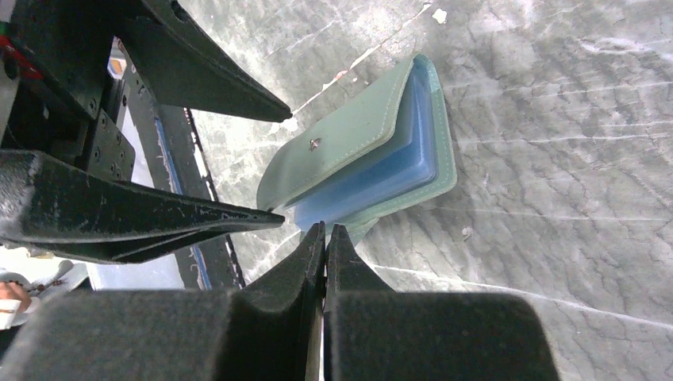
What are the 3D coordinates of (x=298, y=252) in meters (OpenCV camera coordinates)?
(-0.014, 0.020, 0.108)

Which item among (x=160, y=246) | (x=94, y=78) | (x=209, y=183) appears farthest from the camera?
(x=209, y=183)

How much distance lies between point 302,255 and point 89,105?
10.3 cm

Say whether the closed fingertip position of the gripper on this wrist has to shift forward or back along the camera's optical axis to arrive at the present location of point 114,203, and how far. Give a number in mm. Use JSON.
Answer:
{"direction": "back", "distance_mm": 37}

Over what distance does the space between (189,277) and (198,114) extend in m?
0.184

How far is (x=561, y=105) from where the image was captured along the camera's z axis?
0.481ft

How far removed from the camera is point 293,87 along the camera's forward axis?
0.249 meters

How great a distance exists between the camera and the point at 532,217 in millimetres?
160

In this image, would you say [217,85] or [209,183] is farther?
[209,183]

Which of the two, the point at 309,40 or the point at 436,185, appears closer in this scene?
the point at 436,185

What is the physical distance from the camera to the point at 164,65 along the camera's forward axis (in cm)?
16.0

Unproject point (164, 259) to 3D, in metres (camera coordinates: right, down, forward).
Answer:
(-0.225, 0.089, 0.433)

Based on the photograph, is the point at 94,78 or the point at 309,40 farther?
the point at 309,40

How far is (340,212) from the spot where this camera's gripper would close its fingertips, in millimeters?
25

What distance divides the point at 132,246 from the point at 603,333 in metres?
0.210

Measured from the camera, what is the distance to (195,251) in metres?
0.374

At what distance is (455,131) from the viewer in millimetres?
178

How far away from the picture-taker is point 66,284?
0.914m

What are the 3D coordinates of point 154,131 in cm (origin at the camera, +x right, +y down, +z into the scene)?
(-21.8, -6.7, 39.7)

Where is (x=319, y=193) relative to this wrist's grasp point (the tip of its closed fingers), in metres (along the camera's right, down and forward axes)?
(-0.007, -0.016, 0.039)

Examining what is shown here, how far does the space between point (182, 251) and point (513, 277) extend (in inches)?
13.80

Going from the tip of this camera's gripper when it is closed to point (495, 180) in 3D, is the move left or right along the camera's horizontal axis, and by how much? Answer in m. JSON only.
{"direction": "right", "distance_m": 0.081}

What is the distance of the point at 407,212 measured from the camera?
0.202 metres

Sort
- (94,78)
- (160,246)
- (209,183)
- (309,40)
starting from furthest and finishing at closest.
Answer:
(209,183) → (309,40) → (160,246) → (94,78)

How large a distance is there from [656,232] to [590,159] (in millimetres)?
36

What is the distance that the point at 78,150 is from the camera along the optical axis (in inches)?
5.29

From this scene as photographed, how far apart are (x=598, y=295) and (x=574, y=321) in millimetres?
17
